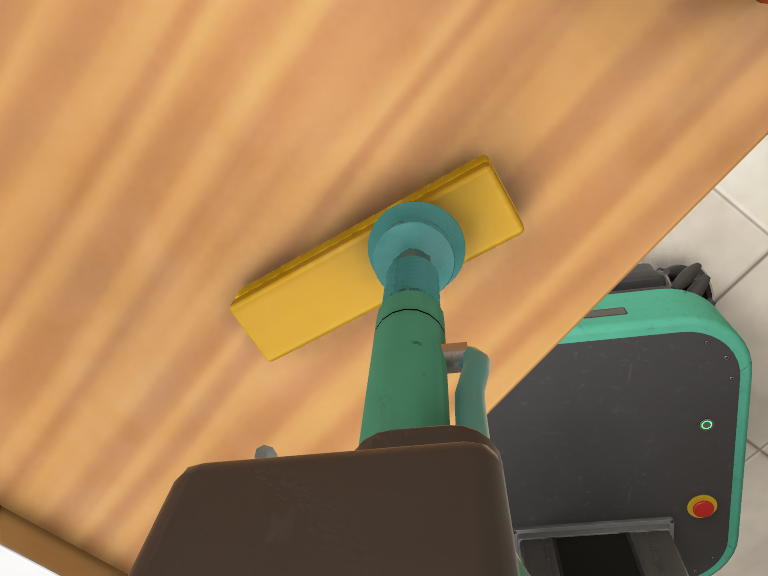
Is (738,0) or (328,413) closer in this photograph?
(738,0)

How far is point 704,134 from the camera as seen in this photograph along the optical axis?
0.239 m

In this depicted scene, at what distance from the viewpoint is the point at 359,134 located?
0.805 feet

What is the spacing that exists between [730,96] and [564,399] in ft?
2.901

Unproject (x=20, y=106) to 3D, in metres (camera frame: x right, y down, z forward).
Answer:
(-0.131, -0.066, 0.248)

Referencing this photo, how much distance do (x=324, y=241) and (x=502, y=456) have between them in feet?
3.055

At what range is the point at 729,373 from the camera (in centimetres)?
103.3

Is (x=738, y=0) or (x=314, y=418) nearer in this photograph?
(x=738, y=0)

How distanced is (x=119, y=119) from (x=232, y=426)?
0.447 ft

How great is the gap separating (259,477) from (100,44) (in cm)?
22.0

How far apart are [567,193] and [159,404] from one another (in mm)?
192

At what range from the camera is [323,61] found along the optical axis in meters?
0.236

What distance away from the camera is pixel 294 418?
29.8cm

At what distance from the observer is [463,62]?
23.3 centimetres

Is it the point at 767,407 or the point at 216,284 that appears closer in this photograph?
the point at 216,284

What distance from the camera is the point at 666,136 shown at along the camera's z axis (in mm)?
240

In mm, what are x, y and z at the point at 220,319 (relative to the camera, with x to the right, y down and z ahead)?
(-67, 13, 280)

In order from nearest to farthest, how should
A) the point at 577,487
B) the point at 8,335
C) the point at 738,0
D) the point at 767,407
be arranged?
the point at 738,0, the point at 8,335, the point at 577,487, the point at 767,407

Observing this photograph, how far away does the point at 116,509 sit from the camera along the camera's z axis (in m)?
0.326

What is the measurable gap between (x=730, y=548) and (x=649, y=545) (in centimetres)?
17.2

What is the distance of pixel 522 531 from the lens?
117.4 centimetres

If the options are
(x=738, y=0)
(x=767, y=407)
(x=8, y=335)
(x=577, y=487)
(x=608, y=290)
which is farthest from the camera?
(x=767, y=407)

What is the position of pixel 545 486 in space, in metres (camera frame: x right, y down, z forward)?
(0.268, 0.330, 1.141)
